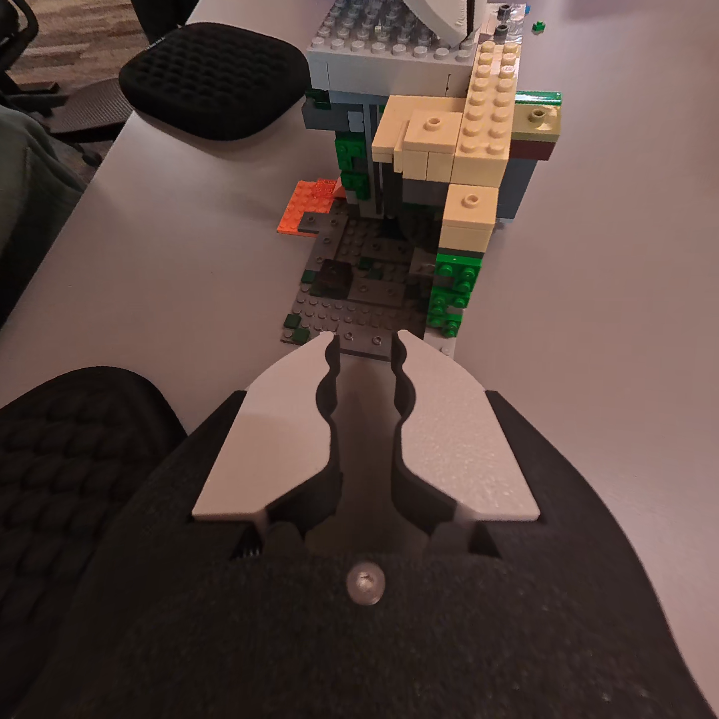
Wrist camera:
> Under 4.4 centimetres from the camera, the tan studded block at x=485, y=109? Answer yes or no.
no
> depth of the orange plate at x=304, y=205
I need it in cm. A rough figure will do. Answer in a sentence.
From the lens, the orange plate at x=304, y=205 is about 23 centimetres away.
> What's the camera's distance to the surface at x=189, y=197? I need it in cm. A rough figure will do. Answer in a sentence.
Relative to the camera, the surface at x=189, y=197 sits at a depth of 25 centimetres.
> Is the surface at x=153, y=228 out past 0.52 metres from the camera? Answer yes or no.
no
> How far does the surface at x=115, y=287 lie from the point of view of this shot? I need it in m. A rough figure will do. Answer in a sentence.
From the viewpoint of this photo, the surface at x=115, y=287 is 0.22 metres away.
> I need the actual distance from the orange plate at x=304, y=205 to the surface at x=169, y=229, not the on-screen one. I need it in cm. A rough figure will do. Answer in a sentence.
The real-world distance between the orange plate at x=304, y=205 and the surface at x=169, y=229 is approximately 10 centimetres.
